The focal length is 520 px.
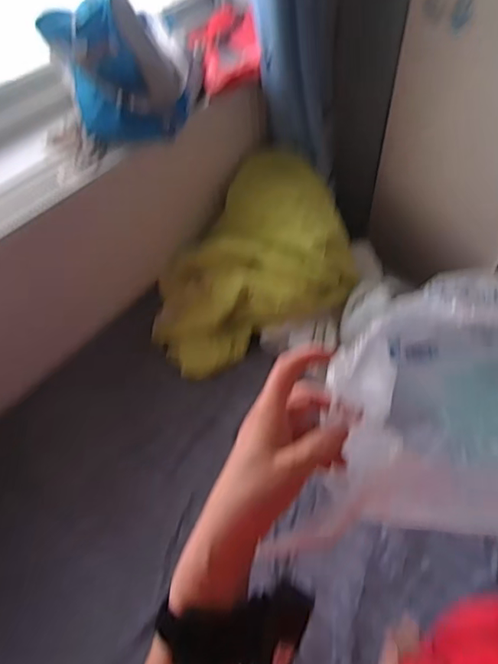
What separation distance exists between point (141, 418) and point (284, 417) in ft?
3.641

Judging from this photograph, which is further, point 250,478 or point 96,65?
point 96,65

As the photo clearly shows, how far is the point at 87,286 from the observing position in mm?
1537

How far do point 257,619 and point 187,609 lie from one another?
0.047 m

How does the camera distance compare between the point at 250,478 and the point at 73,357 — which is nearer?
the point at 250,478

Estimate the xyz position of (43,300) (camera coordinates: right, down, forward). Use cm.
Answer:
(-50.7, -10.4, 142.5)

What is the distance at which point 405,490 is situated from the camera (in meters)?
0.717

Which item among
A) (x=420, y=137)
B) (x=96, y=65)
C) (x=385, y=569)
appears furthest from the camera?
(x=420, y=137)

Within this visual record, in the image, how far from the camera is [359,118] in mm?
1871

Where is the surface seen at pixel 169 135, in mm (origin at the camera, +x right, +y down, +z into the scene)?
(-180, -470, 1194)

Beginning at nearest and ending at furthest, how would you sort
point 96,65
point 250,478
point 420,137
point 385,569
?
point 250,478
point 96,65
point 385,569
point 420,137

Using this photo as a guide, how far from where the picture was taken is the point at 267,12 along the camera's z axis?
3.720 feet

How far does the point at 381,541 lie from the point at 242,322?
62.5 cm

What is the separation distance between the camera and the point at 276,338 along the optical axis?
1466 mm

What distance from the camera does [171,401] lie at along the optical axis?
59.18 inches

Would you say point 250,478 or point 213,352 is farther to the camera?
point 213,352

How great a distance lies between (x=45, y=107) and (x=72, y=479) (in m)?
0.891

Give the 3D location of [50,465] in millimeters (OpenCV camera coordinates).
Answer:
(-460, 291, 1435)

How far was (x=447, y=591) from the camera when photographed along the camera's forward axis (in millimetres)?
1232

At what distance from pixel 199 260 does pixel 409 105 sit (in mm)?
780

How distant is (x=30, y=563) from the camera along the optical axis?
1355 millimetres

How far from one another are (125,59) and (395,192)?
978 millimetres

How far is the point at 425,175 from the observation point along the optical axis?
4.983 feet
